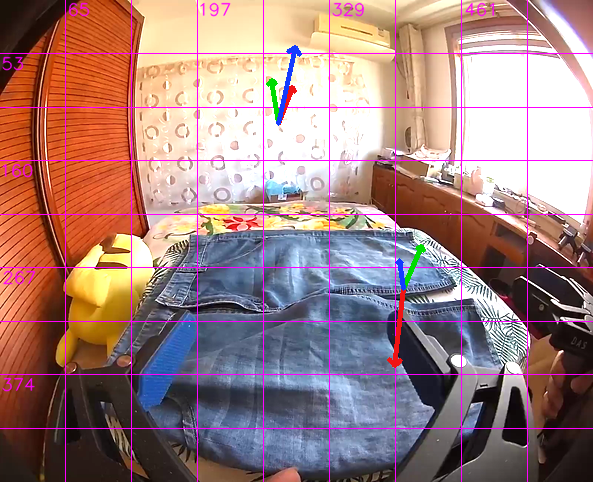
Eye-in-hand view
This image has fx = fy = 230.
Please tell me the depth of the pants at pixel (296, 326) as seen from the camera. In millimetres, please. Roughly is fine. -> 233 mm
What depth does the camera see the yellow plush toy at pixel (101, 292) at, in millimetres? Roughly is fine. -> 382 mm
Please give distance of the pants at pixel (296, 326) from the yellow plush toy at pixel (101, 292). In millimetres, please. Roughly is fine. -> 458 mm
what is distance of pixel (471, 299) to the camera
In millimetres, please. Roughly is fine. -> 266 mm
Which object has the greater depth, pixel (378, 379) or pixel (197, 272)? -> pixel (197, 272)
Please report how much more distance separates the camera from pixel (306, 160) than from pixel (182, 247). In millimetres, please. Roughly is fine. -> 1588 mm
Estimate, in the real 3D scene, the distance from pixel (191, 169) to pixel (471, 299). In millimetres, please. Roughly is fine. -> 2159 mm
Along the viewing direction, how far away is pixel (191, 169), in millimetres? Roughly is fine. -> 1873 mm
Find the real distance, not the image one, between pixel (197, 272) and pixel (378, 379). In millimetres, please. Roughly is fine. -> 311 mm
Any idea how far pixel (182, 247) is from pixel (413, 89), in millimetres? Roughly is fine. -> 2379 mm
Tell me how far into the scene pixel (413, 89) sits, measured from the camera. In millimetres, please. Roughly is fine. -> 1576 mm
